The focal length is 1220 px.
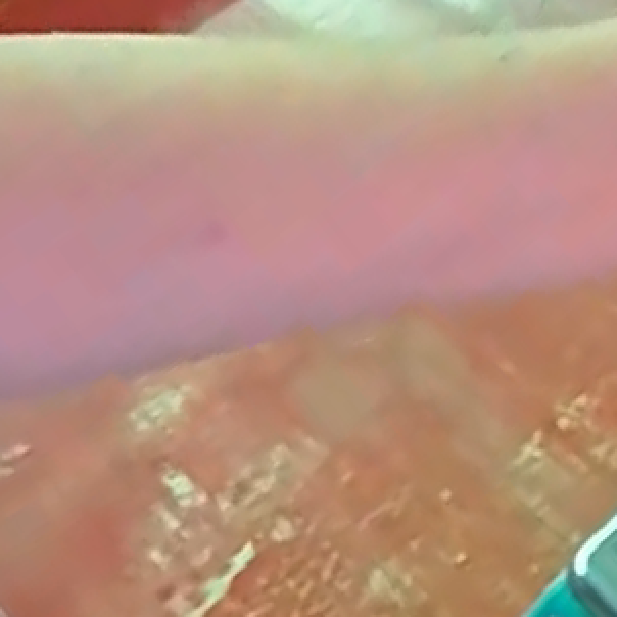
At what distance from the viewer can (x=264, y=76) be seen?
0.812 feet

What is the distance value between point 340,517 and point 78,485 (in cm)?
12.2

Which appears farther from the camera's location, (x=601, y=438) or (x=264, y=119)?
(x=601, y=438)

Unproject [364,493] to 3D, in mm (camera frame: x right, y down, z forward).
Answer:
(26, 82, 548)

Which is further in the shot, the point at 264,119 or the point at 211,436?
the point at 211,436

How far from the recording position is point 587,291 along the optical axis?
59.1cm

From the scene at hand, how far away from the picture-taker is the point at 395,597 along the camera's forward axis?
51.8 cm

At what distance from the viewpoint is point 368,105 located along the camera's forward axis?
9.67 inches

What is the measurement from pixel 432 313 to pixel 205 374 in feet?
0.38

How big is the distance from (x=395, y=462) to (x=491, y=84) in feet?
1.09

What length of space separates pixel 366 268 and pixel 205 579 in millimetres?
302

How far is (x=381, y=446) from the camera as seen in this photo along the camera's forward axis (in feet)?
1.84

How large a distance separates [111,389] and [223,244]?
33.7cm

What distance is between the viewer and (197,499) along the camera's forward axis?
555 millimetres

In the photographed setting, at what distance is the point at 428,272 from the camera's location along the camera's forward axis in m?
0.26

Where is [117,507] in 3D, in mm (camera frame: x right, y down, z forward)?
(-85, 89, 566)

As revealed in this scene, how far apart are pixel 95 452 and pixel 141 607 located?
8.0cm

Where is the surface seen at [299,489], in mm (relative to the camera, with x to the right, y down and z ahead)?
(-3, 80, 553)

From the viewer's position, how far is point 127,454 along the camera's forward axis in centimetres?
57.4

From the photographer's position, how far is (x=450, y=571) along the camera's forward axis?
52.3 cm
